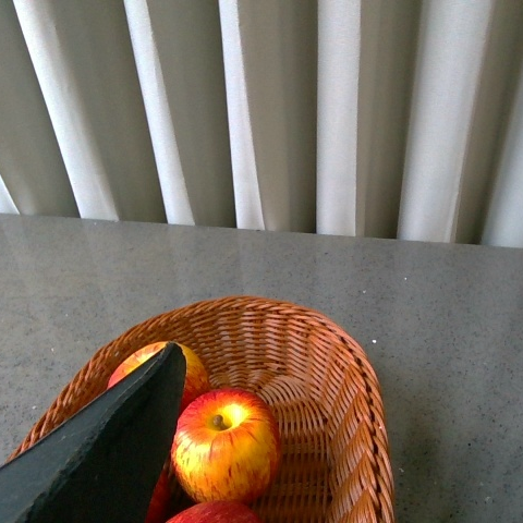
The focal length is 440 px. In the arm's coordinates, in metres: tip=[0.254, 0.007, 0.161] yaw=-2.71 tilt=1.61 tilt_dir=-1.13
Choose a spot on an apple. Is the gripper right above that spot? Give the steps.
Apple: pixel (224, 452)
Where the gripper would land: below the image
Gap right in the image ≈ -0.060 m
Gap up in the image ≈ 0.098 m
Image right, in the arm's axes = (cos(yaw), sin(yaw)) = (cos(-2.71), sin(-2.71)) = (-0.908, -0.418)
Image up, in the arm's axes = (-sin(yaw), cos(yaw)) = (0.418, -0.908)
Move = gap right × image right + gap up × image up = -0.060 × (-0.908, -0.418) + 0.098 × (0.418, -0.908) = (0.095, -0.064) m
New position = tip + move = (0.254, 0.007) + (0.095, -0.064) = (0.349, -0.057) m
Distance to move = √(0.095² + (-0.064)²) = 0.115 m
Lined up (within 0.02 m)? 0.115 ≥ 0.02, so no
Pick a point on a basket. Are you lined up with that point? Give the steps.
Basket: pixel (276, 349)
Where the gripper would land: below the image
Gap right in the image ≈ -0.042 m
Gap up in the image ≈ 0.246 m
Image right, in the arm's axes = (cos(yaw), sin(yaw)) = (cos(-2.71), sin(-2.71)) = (-0.908, -0.418)
Image up, in the arm's axes = (-sin(yaw), cos(yaw)) = (0.418, -0.908)
Move = gap right × image right + gap up × image up = -0.042 × (-0.908, -0.418) + 0.246 × (0.418, -0.908) = (0.141, -0.206) m
New position = tip + move = (0.254, 0.007) + (0.141, -0.206) = (0.395, -0.199) m
Distance to move = √(0.141² + (-0.206)²) = 0.250 m
Lined up (within 0.02 m)? 0.250 ≥ 0.02, so no
